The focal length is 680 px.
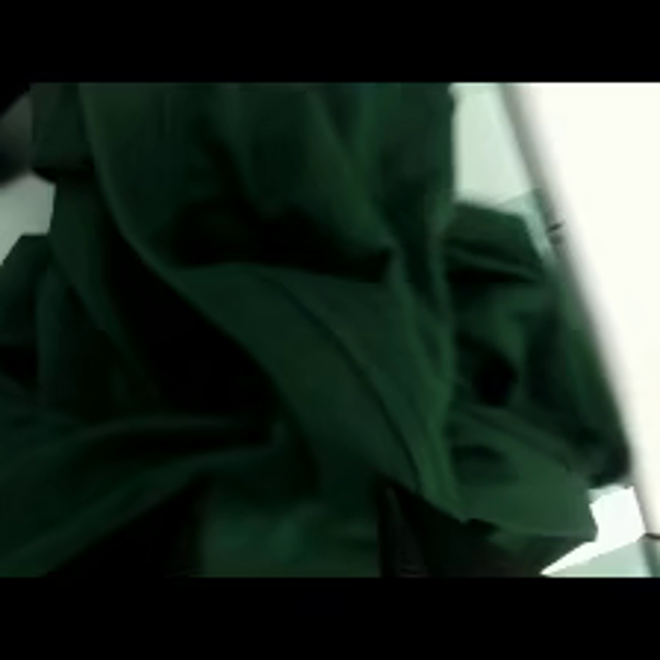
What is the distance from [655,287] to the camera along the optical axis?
0.996 ft

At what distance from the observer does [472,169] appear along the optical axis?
282mm

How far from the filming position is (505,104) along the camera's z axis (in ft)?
0.92

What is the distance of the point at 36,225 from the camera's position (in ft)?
0.81

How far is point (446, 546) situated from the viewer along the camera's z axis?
0.475ft

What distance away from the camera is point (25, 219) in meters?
0.25

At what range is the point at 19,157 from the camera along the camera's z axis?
242mm
